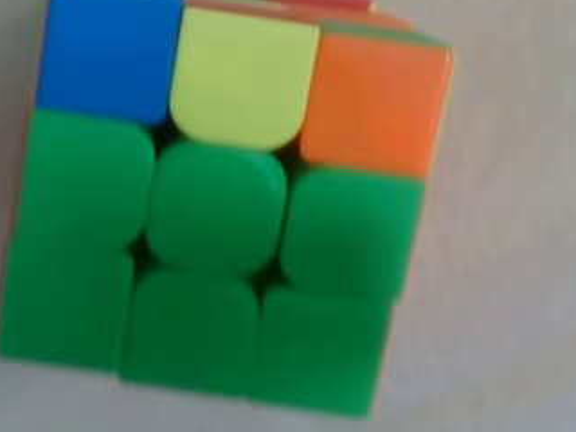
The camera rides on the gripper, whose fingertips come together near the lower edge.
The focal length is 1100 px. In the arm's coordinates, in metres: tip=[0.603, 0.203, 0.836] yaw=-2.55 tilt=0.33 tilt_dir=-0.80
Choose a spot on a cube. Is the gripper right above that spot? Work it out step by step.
Cube: pixel (218, 206)
Where the gripper would land: (180, 365)
Offset right in the picture ≈ 0.005 m
Offset up in the picture ≈ 0.021 m
Picture right, in the arm's axes = (cos(yaw), sin(yaw)) = (cos(-2.55), sin(-2.55)) = (-0.830, -0.558)
Picture up, in the arm's axes = (-sin(yaw), cos(yaw)) = (0.558, -0.830)
Move = offset right × picture right + offset up × picture up = 0.005 × (-0.830, -0.558) + 0.021 × (0.558, -0.830) = (0.008, -0.020) m
Target = tip + move = (0.603, 0.203) + (0.008, -0.020) = (0.611, 0.183) m
Distance to move = √(0.008² + (-0.020)²) = 0.022 m
Lined up (within 0.02 m)? 0.022 ≥ 0.02, so no
